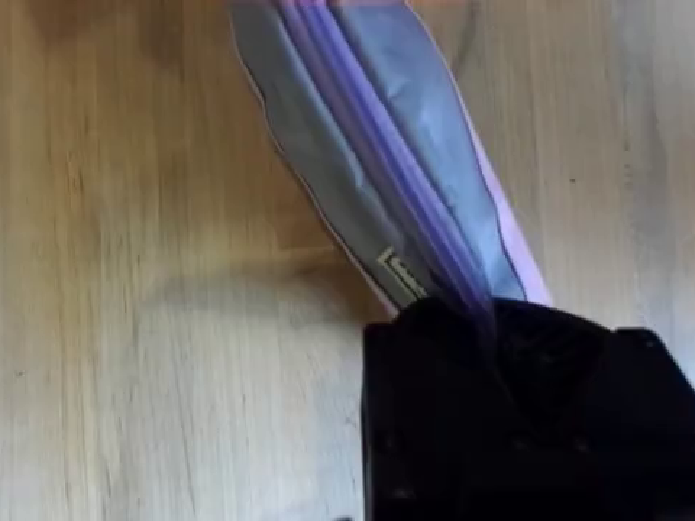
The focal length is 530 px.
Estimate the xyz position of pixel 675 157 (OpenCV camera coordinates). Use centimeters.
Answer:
(17.1, -5.4, 27.4)

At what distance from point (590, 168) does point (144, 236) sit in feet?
0.768

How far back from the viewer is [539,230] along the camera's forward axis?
0.892 ft

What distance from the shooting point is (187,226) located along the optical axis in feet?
0.899

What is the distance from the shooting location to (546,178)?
0.899ft

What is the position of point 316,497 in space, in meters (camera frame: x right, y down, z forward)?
(-0.016, 0.119, 0.264)

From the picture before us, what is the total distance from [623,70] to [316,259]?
190mm

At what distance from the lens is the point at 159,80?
0.919 ft

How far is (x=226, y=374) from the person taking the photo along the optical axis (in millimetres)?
268

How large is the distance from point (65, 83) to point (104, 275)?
4.12 inches

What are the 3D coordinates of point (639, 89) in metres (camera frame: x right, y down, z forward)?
(0.154, -0.090, 0.277)

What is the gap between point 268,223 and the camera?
274 mm

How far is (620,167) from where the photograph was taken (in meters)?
0.274

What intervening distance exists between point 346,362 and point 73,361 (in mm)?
139

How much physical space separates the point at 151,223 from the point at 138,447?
0.374 ft

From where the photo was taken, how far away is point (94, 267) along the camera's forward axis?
10.74 inches

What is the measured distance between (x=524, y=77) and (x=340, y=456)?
0.716 feet

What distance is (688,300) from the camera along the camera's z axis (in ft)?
0.883
